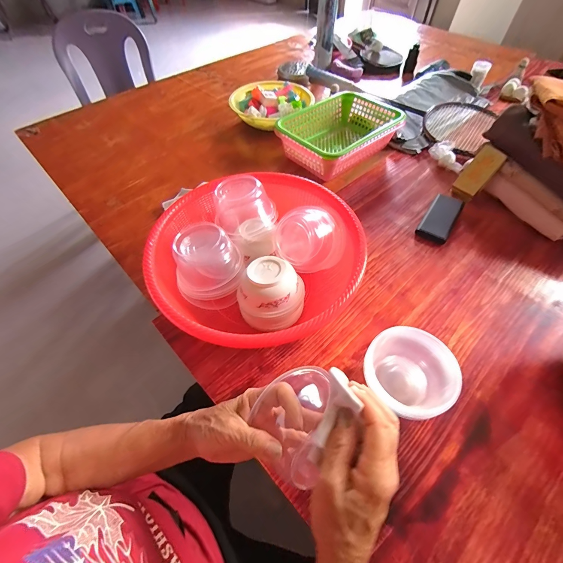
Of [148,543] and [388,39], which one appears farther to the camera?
[388,39]

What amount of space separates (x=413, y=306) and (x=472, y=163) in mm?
406

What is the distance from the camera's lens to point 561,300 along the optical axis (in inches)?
20.35

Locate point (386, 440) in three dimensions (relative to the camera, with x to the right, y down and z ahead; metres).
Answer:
(0.083, 0.126, 0.226)

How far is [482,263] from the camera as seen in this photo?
0.57m

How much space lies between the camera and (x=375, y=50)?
113.5cm

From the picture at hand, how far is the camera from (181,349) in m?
0.48

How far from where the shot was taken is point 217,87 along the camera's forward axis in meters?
1.08

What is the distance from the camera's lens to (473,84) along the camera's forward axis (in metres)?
0.99

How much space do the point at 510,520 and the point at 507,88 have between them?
124.2 cm

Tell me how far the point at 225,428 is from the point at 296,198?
0.41m

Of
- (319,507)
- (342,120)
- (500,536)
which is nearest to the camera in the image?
(319,507)

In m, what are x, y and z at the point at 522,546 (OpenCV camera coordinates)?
(0.286, 0.314, 0.339)

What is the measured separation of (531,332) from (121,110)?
123.9cm

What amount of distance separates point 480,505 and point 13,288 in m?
1.76

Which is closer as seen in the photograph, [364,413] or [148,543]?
[364,413]

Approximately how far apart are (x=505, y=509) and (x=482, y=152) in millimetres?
672

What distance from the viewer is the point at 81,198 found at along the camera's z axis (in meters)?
0.69

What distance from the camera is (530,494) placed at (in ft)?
1.20

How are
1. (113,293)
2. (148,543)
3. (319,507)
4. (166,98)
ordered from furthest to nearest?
(113,293), (166,98), (148,543), (319,507)

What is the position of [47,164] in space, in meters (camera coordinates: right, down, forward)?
(-0.665, -0.331, 0.811)

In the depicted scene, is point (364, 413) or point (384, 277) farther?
point (384, 277)

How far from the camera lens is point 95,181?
2.390ft
